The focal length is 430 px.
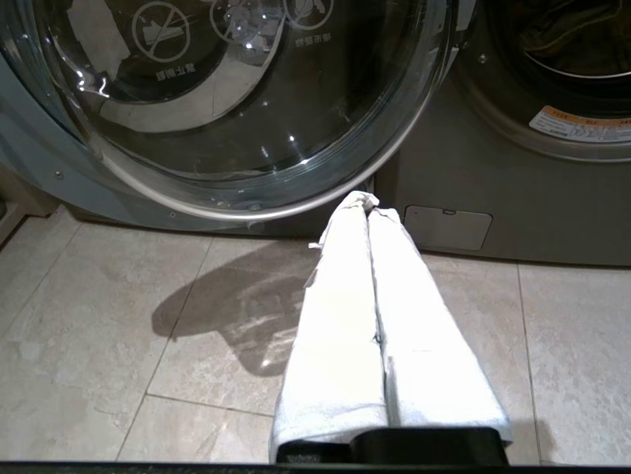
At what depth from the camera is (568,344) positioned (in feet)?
2.544

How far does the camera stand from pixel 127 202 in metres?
0.486

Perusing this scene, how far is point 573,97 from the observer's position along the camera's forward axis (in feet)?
2.095

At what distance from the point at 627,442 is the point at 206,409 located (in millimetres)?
693

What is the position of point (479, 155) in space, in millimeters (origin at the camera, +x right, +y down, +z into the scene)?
(268, -135, 696)

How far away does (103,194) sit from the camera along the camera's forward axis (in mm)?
469

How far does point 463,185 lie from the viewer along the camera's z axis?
75.0 cm

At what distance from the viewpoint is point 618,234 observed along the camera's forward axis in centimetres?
78.4

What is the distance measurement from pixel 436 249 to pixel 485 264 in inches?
4.33

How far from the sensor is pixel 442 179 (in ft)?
2.459

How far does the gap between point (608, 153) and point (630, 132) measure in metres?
0.041

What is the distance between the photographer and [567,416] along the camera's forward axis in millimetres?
695

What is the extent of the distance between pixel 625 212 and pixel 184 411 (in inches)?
33.33

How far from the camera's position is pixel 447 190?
0.765 metres

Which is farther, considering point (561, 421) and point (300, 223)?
point (300, 223)

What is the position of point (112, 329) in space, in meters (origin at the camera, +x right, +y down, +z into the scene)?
(-0.399, 0.180, 0.841)

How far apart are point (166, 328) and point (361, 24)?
25.74 inches

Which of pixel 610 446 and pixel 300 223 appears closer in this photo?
pixel 610 446

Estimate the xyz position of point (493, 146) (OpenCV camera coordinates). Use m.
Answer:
(0.283, -0.145, 0.678)

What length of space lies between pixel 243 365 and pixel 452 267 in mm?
468
